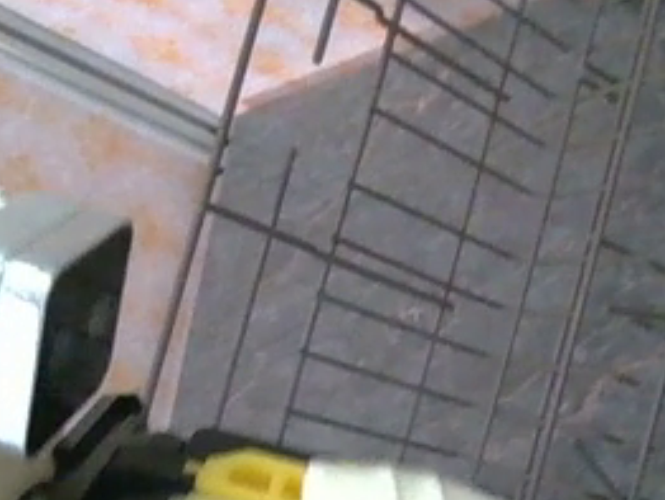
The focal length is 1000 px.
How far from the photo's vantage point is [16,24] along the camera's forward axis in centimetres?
89.1

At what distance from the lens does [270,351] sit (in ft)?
2.581

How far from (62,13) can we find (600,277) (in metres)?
0.539

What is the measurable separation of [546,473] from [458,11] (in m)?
0.356

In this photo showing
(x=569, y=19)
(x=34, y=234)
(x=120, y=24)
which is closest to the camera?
(x=34, y=234)

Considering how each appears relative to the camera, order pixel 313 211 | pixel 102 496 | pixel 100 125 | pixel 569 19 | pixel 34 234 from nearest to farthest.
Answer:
pixel 34 234
pixel 102 496
pixel 569 19
pixel 313 211
pixel 100 125

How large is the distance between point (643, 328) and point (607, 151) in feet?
0.383

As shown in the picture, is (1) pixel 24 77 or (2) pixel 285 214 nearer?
(2) pixel 285 214

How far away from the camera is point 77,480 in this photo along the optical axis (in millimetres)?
222

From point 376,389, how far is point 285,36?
12.66 inches

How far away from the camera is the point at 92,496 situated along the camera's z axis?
21.7 cm

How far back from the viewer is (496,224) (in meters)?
0.639

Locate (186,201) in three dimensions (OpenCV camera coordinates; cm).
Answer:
(-14.5, -4.7, 100.8)

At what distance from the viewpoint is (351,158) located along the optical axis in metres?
0.789

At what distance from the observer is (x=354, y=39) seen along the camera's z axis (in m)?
0.808

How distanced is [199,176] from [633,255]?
573 millimetres

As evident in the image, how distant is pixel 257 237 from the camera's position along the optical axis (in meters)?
0.860

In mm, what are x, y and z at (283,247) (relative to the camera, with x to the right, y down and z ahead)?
(-40, -1, 822)

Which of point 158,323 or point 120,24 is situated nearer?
point 120,24

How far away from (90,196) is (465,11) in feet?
1.329

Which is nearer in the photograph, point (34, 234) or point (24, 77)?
point (34, 234)

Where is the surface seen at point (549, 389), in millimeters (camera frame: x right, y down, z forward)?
(124, 80, 557)

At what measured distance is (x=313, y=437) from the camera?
711 mm
